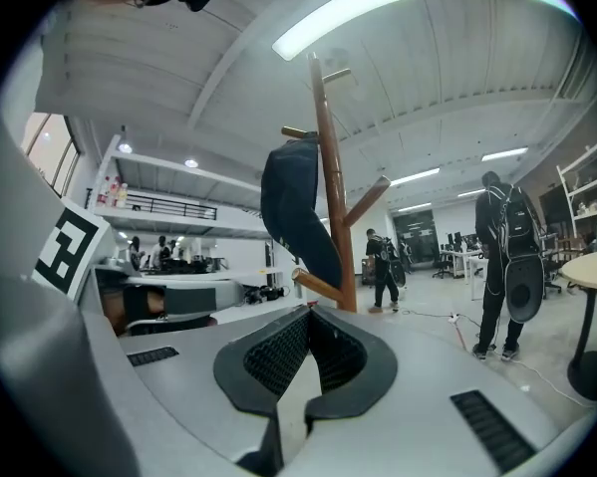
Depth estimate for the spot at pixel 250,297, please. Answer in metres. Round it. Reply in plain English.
Relative to the camera, the spot at pixel 250,297 sits at a depth of 1.60 m.
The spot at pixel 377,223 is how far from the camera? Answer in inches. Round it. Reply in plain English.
The camera sees the spot at pixel 377,223 at a depth of 167 in.
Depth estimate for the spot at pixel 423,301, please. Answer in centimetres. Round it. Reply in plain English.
The distance between the lens and the spot at pixel 423,301 is 214 cm.
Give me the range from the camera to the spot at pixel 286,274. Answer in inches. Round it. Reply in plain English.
The range from the camera to the spot at pixel 286,274 is 84 in.
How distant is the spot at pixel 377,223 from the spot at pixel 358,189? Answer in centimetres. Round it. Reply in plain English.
Measured point to point, the spot at pixel 358,189 and the spot at pixel 377,223 are 126 cm apart.
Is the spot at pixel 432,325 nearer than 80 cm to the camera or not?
No
